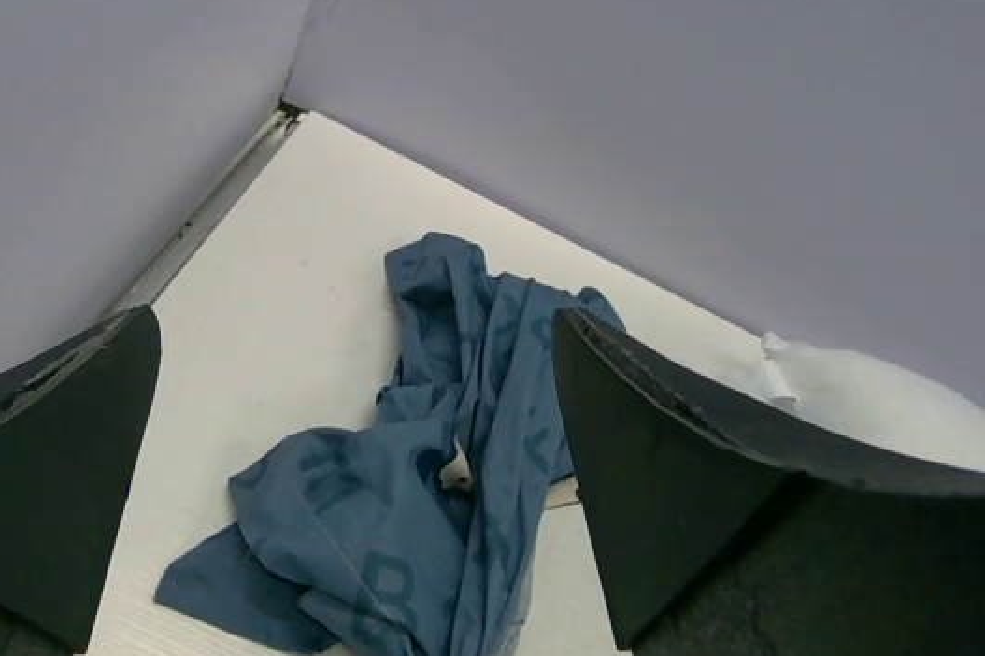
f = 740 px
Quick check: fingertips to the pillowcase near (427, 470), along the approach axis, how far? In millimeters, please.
134 millimeters
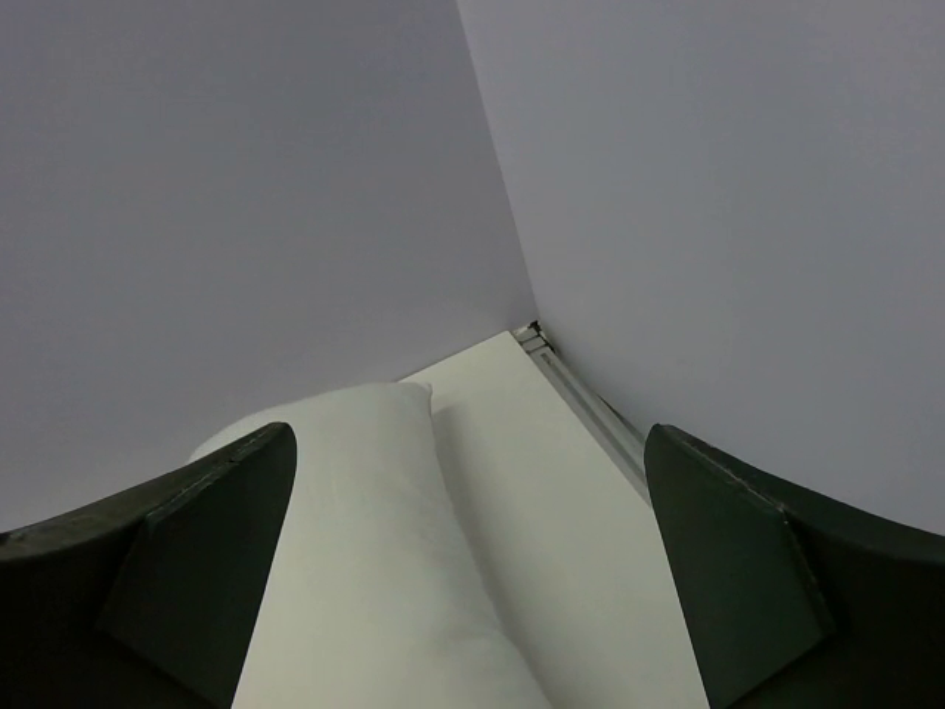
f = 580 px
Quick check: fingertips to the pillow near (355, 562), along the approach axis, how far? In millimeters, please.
92 millimeters
